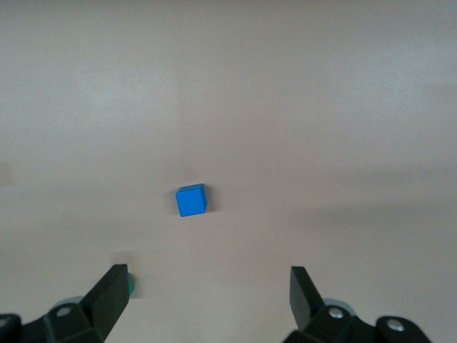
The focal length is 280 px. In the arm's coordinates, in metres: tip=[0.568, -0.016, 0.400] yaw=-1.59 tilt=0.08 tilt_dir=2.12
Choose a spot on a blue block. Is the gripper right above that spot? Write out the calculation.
Blue block: at (191, 198)
Spot straight below the gripper: (236, 170)
Offset right in the image ≈ -0.085 m
Offset up in the image ≈ -0.046 m
Image right, in the arm's axes = (cos(yaw), sin(yaw)) = (cos(-1.59), sin(-1.59)) = (-0.019, -1.000)
Image up, in the arm's axes = (-sin(yaw), cos(yaw)) = (1.000, -0.019)
Move = offset right · image right + offset up · image up = -0.085 · (-0.019, -1.000) + (-0.046) · (1.000, -0.019) = (-0.044, 0.086) m
New position = tip + move = (0.568, -0.016) + (-0.044, 0.086) = (0.524, 0.070) m
Length of the move = √((-0.044)² + 0.086²) = 0.097 m
Lined up (within 0.02 m)? 0.097 ≥ 0.02, so no
